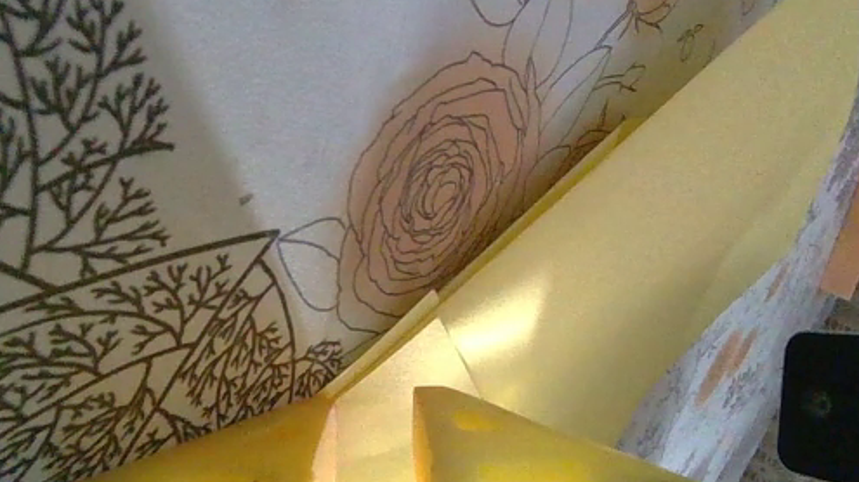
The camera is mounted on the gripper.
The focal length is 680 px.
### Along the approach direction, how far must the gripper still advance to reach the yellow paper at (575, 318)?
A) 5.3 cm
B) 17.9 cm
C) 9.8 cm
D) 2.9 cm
D

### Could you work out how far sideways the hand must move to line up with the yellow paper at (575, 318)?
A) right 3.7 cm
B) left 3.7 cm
A

